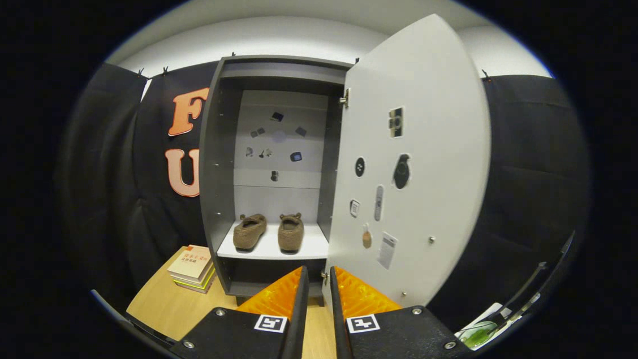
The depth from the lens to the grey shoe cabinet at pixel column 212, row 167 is 17 in.
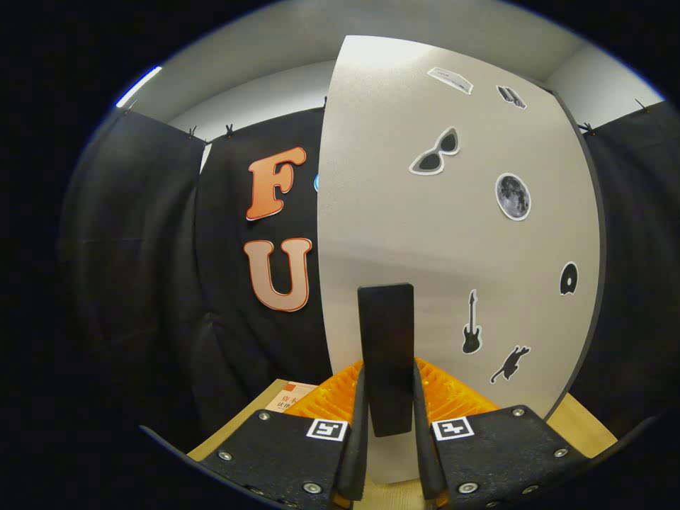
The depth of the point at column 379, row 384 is 5 in.
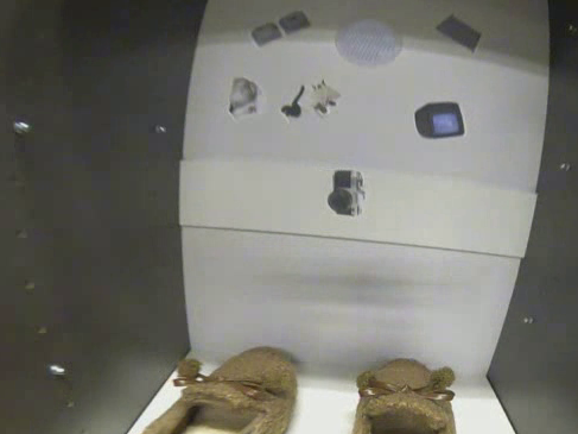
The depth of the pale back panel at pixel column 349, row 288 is 14 in.
